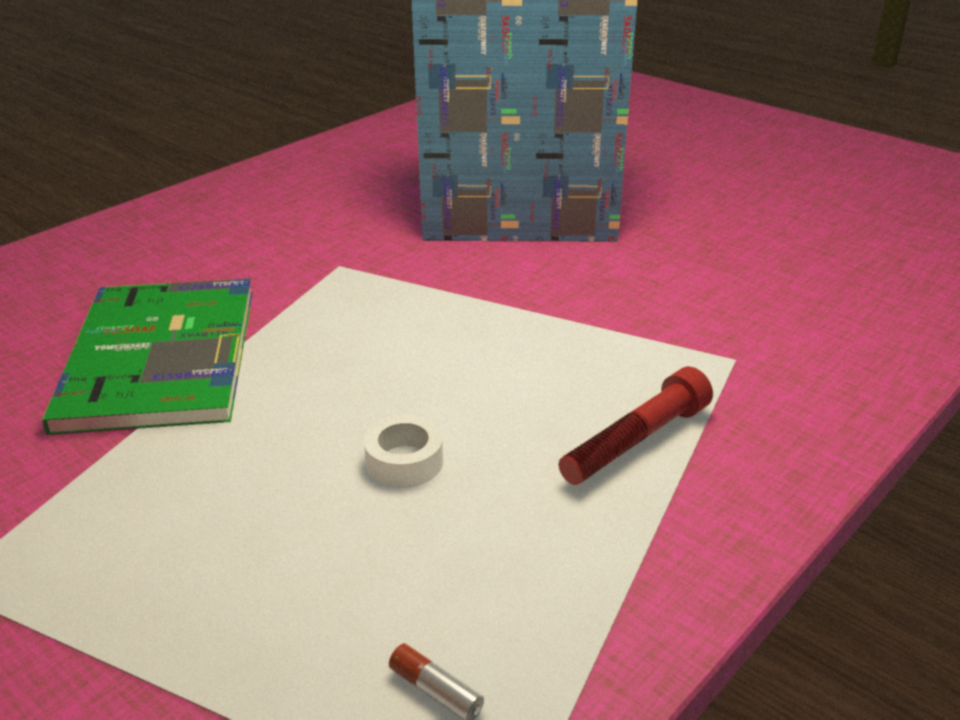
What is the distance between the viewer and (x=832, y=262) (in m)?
0.841

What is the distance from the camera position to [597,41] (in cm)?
77.6

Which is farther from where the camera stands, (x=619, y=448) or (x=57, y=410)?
(x=57, y=410)

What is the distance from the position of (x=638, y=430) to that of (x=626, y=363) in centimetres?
10.7

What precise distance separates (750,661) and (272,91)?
7.993ft

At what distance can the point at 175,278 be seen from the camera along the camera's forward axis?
826 millimetres

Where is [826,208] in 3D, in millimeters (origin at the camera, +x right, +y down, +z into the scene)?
(329, -144, 930)

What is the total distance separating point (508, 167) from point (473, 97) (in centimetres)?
6.8

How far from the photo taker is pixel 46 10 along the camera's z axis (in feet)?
12.916

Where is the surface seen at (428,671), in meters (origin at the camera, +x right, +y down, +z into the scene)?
(-0.025, 0.150, 0.470)

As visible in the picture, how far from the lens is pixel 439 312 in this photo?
77.4 centimetres

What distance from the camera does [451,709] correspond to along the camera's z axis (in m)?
0.461

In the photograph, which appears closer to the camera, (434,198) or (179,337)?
(179,337)

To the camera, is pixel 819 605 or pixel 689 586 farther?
pixel 819 605

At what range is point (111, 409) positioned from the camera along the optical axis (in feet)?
2.128

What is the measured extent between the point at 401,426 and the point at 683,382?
187 mm

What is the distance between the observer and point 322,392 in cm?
68.5
